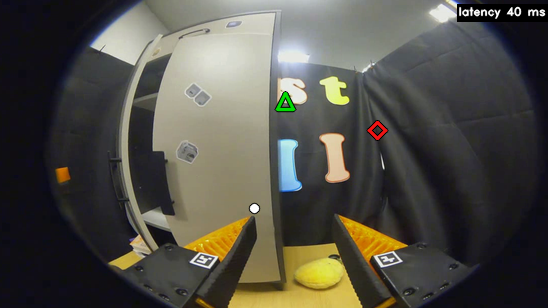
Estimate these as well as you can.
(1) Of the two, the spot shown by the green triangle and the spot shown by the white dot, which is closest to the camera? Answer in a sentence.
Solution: Between the spot shown by the green triangle and the spot shown by the white dot, the lens is nearest to the spot shown by the white dot.
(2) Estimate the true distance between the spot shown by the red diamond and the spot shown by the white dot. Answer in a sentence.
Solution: In the real scene, the spot shown by the red diamond and the spot shown by the white dot are separated by 0.960 metres, point to point.
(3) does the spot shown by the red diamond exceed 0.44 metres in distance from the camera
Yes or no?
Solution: yes
